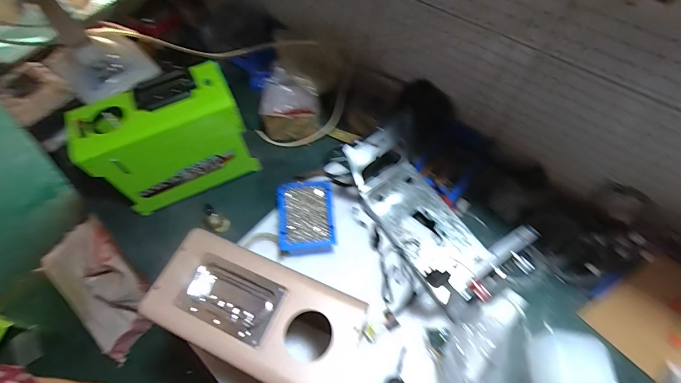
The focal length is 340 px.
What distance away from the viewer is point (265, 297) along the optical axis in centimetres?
45.5

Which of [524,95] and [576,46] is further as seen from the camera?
[524,95]

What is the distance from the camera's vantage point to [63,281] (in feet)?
4.188

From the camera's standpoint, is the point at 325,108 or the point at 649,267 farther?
the point at 325,108

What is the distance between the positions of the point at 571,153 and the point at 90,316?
5.143 feet

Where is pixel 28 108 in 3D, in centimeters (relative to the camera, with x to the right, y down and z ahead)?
(-73.3, -19.4, 79.2)

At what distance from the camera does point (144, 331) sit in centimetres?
126.4

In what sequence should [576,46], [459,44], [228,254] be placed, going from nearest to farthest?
[228,254] → [576,46] → [459,44]

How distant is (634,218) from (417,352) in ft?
1.650

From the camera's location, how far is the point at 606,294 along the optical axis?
0.650 metres

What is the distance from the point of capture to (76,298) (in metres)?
1.243

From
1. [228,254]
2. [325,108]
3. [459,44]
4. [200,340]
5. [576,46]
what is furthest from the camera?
[325,108]

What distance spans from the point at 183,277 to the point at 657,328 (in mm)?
793

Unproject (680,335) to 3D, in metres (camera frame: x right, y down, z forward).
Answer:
(0.579, 0.245, 0.593)

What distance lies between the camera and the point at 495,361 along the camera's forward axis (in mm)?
612

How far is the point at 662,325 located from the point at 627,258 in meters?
0.120

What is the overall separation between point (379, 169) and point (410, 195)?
9.7 centimetres

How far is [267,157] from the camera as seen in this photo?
2.884ft

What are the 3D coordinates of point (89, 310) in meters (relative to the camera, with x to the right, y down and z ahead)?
(-0.912, 0.433, 1.237)

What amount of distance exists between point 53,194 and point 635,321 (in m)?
1.990

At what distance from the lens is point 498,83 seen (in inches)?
27.77

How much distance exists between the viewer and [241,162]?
2.635 ft

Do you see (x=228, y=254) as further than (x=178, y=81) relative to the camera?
No
